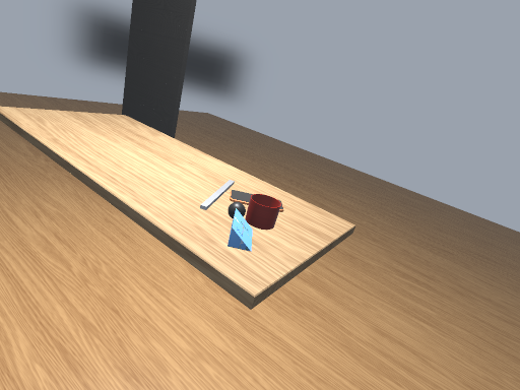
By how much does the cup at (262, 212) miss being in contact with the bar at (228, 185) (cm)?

9

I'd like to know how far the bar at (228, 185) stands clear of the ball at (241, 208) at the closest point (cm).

5

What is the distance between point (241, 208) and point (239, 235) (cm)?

12

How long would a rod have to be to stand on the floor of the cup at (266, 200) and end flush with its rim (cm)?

6

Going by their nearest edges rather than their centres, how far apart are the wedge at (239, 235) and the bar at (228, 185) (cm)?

8

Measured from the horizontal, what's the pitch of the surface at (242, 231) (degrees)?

42

